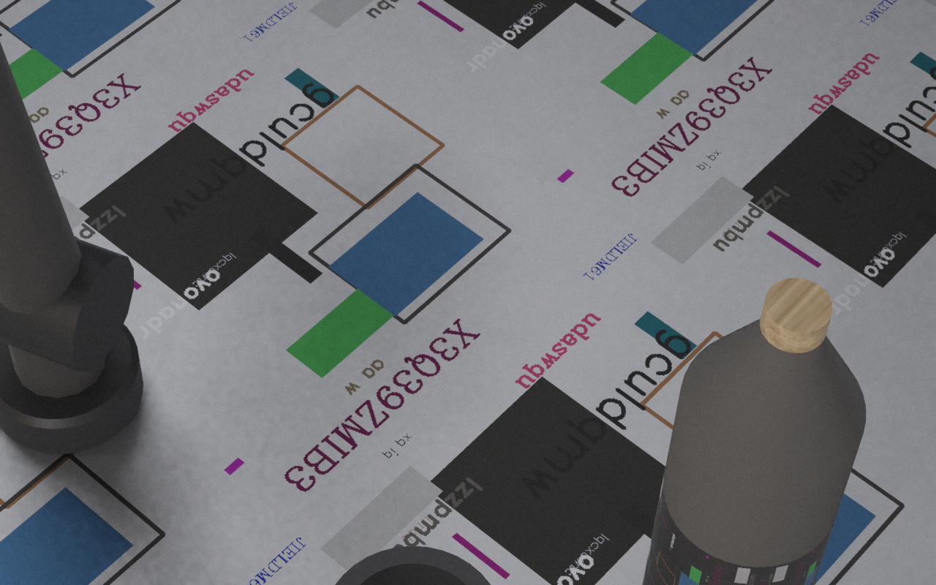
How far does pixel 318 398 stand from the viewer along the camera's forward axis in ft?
4.113

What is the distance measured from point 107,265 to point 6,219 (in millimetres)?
101

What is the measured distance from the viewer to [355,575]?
1127mm

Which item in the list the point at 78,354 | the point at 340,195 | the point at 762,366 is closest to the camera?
the point at 762,366

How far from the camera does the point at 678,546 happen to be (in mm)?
1036

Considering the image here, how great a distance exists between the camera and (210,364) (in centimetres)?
126.7

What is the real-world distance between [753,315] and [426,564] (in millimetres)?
295

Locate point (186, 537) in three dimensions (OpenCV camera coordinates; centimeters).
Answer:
(-16.2, 14.1, 119.3)

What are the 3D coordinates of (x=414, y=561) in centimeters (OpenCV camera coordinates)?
(-2.9, 14.7, 113.3)

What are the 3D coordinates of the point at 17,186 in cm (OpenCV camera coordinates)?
(-22.5, -5.3, 103.5)

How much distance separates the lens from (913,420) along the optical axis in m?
1.256

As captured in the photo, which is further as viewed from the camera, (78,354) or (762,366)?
(78,354)

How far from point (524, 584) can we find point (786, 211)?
329 mm

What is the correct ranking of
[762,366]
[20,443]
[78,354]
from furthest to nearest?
1. [20,443]
2. [78,354]
3. [762,366]

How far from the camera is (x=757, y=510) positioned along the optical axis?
3.191 feet

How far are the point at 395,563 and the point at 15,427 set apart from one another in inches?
9.71

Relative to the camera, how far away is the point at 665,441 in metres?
1.242

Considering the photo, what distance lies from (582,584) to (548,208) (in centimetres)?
27.8

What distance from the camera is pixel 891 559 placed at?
1.198m

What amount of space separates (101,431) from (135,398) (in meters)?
0.030

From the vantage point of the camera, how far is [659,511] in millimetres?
1056

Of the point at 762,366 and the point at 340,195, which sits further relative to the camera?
the point at 340,195
